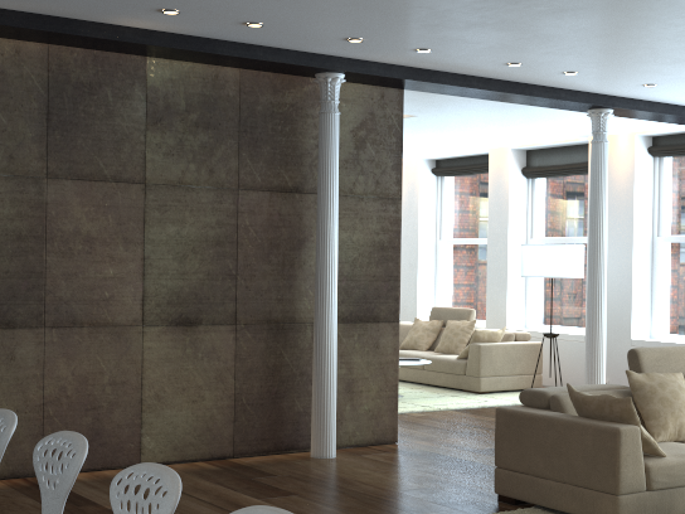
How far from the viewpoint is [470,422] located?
34.4ft

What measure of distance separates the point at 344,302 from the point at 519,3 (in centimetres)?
311

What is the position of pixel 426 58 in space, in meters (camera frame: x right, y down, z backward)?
(0.62, -1.47, -8.32)

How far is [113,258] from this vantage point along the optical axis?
25.3ft

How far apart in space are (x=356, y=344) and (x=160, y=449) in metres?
1.85

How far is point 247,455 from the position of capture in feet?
27.4

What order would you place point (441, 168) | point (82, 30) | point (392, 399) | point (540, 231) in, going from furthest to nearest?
1. point (441, 168)
2. point (540, 231)
3. point (392, 399)
4. point (82, 30)

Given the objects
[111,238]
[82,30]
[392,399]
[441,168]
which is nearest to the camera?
[82,30]

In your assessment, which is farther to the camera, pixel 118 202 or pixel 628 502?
pixel 118 202

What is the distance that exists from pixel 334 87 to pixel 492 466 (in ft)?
10.0

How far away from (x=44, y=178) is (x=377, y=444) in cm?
345

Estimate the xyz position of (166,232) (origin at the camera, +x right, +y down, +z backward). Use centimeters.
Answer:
(-126, -18, -795)

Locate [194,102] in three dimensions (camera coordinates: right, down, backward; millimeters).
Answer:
(-1073, -1117, -8080)

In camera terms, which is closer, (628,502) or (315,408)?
(628,502)

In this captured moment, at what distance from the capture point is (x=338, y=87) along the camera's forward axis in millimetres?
8459

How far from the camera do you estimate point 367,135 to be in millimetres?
8961

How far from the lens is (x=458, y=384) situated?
13.0m

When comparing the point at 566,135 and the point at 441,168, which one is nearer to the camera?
the point at 566,135

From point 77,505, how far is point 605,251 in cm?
551

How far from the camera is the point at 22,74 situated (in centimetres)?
735

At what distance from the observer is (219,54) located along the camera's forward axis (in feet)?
25.3

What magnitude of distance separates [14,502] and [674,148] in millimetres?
8670

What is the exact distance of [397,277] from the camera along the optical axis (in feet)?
30.0
